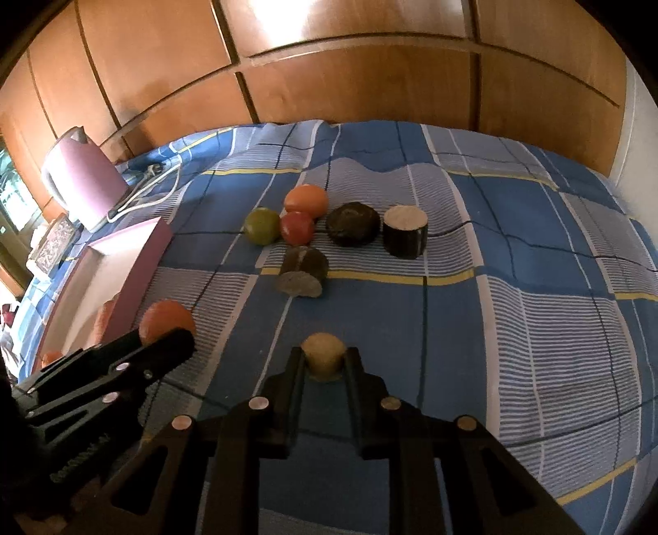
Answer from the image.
Question: Determine the distance from the small tan fruit near (324, 353) to the blue checked bedspread near (534, 308).
Answer: 148 mm

Question: Need the farther of the blue checked bedspread near (534, 308) and pixel (488, 207) from the camera.
Answer: Pixel (488, 207)

Question: What distance is the small tan fruit near (324, 353) from the camera at?
Answer: 112 mm

Question: depth of pixel (244, 125)
Answer: 375 mm

Question: What's the distance to pixel (218, 145) from the camera position?
Answer: 389 mm

Question: Compared with pixel (476, 170), is pixel (457, 299) closer to the camera? Yes or no?
Answer: Yes

Question: How far off is pixel (457, 377) from whoever took this picture?
Answer: 118 mm

